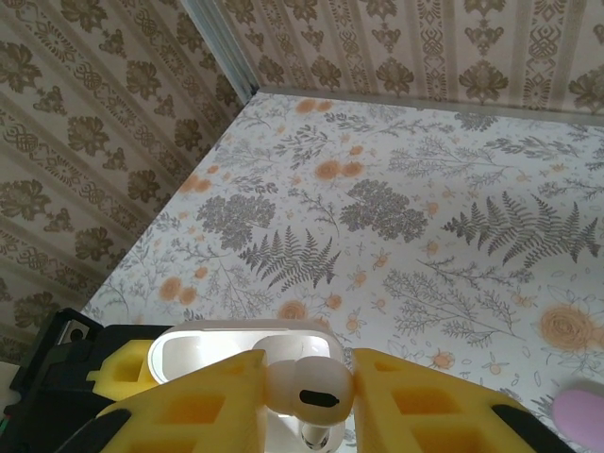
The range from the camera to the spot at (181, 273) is 57.9 centimeters.
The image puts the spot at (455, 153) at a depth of 51.2 centimeters.
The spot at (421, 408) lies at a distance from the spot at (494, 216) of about 42.3 centimeters.
